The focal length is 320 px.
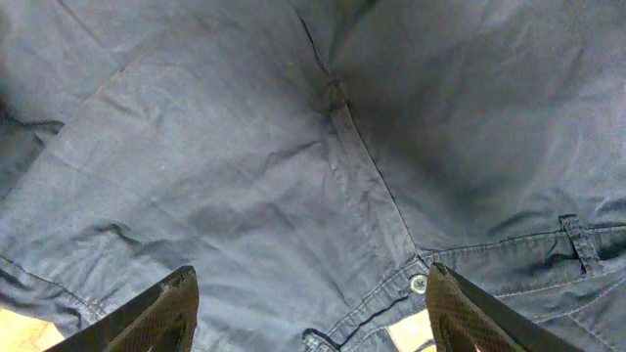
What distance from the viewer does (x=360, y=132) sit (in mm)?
266

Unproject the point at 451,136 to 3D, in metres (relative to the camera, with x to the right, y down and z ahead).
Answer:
(0.117, -0.032, 0.262)

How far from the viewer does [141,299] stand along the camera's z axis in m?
0.07

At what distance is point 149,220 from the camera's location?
0.26 meters

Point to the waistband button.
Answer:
(420, 285)

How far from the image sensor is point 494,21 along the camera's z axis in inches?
10.28

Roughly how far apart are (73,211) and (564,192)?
1.315 feet

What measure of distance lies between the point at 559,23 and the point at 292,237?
0.922 ft

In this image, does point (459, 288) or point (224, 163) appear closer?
point (459, 288)

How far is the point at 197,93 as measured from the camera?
26.6cm

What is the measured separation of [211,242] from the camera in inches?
10.31

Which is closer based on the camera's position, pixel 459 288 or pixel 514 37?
pixel 459 288

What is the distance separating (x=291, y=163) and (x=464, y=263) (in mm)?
165

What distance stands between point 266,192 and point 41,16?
0.24 meters

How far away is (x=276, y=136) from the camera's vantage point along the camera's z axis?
26.8 cm

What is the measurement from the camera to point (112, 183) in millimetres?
260

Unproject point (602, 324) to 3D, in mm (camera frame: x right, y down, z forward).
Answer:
(232, 119, 251)

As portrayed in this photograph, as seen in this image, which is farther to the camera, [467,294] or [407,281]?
[407,281]
